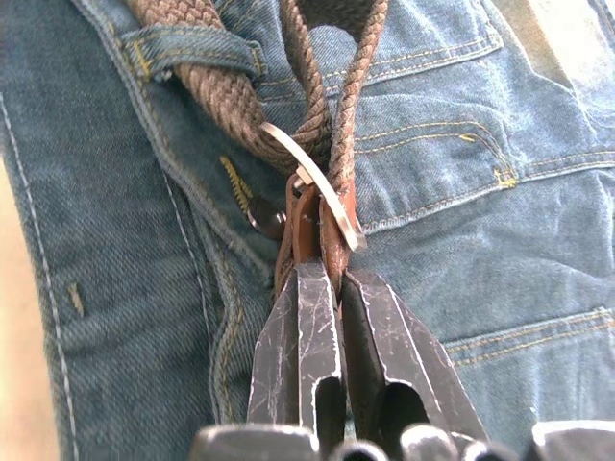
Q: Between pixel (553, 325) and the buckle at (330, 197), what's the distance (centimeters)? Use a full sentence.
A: A string stretched from pixel (553, 325) to the buckle at (330, 197) would measure 16.0 cm.
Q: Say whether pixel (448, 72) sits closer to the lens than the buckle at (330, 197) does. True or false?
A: False.
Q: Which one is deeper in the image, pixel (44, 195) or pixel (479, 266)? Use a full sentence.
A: Of pixel (479, 266) and pixel (44, 195), the one farther from the camera is pixel (479, 266).
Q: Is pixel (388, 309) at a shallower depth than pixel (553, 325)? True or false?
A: True.
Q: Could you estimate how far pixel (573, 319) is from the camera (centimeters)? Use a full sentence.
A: The photo places pixel (573, 319) at a depth of 19.6 cm.
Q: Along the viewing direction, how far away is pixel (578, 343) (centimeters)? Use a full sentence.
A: The range from the camera to pixel (578, 343) is 19.3 cm.
